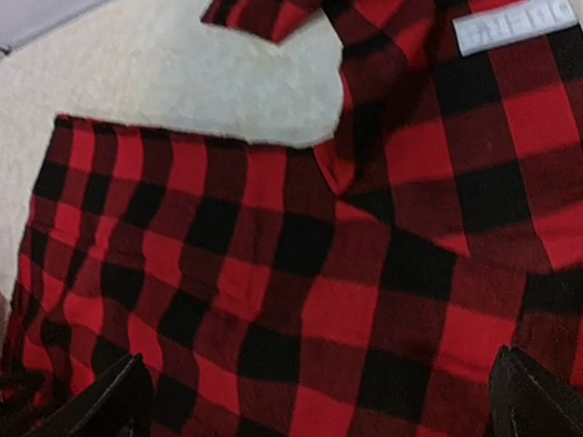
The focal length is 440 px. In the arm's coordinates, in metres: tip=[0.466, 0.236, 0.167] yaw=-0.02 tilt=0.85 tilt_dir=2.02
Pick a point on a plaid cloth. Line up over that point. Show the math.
Plaid cloth: at (318, 301)
Where the gripper would land: (446, 323)
Error right in the image ≈ -0.076 m
Error up in the image ≈ 0.014 m
Image right, in the arm's axes = (cos(yaw), sin(yaw)) = (cos(-0.02), sin(-0.02)) = (1.000, -0.020)
Image up, in the arm's axes = (-sin(yaw), cos(yaw)) = (0.020, 1.000)
Move = error right · image right + error up · image up = -0.076 · (1.000, -0.020) + 0.014 · (0.020, 1.000) = (-0.076, 0.016) m
New position = tip + move = (0.466, 0.236) + (-0.076, 0.016) = (0.390, 0.252) m
Distance to move = √((-0.076)² + 0.016²) = 0.078 m
Already lined up (within 0.02 m)? 0.078 ≥ 0.02, so no
